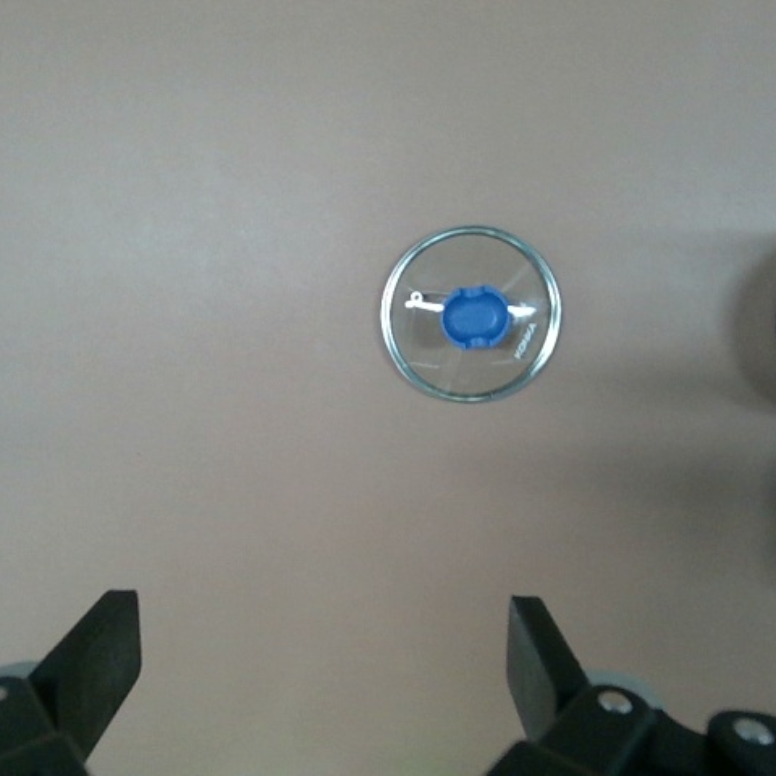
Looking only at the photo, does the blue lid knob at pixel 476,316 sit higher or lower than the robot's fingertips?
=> higher
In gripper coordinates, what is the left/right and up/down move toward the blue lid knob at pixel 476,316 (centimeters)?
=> right by 11.1cm / up by 9.8cm
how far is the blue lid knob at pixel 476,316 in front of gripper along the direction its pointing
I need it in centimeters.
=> 41.6cm
